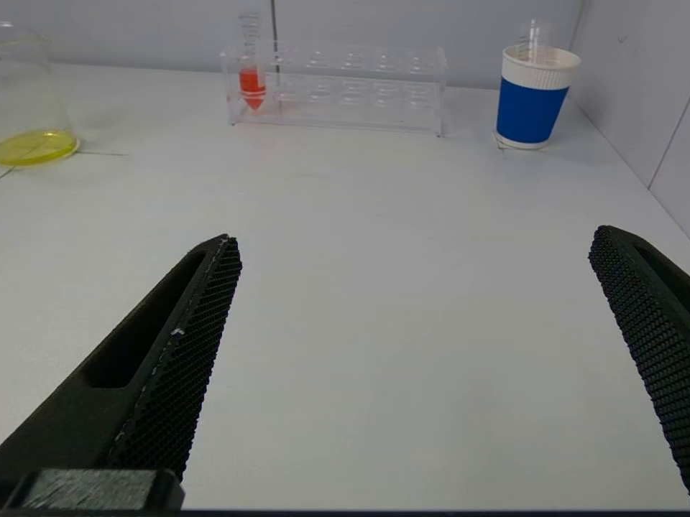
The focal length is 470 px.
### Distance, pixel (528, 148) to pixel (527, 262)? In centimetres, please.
roughly 20.1 centimetres

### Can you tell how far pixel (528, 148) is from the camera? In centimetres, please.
roughly 49.0 centimetres

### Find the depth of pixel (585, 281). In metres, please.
roughly 0.323 metres

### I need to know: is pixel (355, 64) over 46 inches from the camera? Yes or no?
no

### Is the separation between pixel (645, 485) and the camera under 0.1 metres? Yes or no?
no

